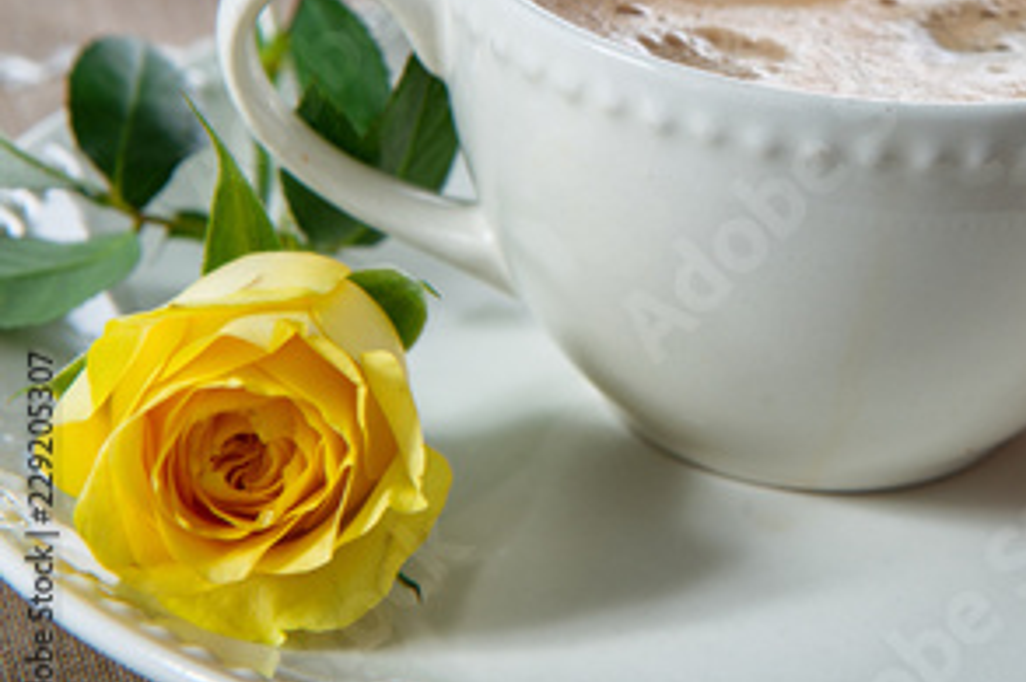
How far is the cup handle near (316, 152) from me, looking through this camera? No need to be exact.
I'd say 15 in.

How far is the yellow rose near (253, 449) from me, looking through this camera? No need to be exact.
I'd say 13 in.

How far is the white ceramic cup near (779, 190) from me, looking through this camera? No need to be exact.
I'd say 13 in.

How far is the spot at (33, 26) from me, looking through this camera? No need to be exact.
I'd say 18 in.

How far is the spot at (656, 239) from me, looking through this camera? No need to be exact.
I'd say 14 in.

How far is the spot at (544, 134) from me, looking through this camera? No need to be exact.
I'd say 14 in.

